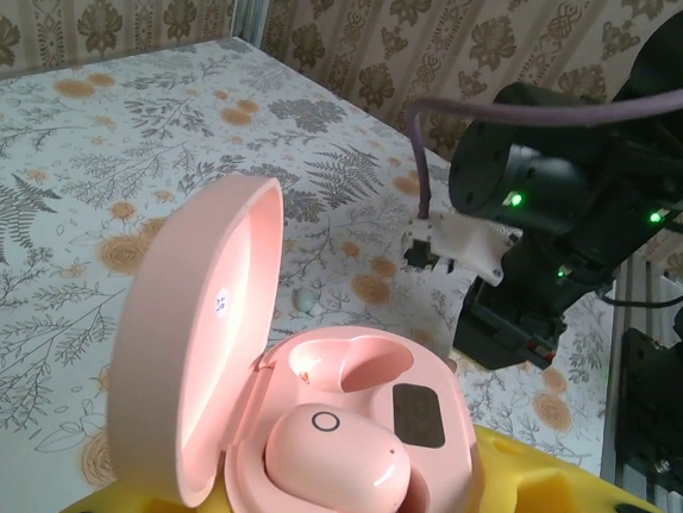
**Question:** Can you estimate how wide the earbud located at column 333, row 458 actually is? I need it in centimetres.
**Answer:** about 1.4 cm

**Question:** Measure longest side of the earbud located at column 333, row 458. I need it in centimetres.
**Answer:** about 2.1 cm

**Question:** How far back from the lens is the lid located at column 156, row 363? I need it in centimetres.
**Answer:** about 5.2 cm

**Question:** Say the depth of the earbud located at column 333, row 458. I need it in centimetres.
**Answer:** about 6.2 cm

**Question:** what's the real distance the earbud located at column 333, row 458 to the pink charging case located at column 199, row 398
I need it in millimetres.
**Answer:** about 24 mm

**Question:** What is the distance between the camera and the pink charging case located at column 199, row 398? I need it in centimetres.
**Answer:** about 7.2 cm

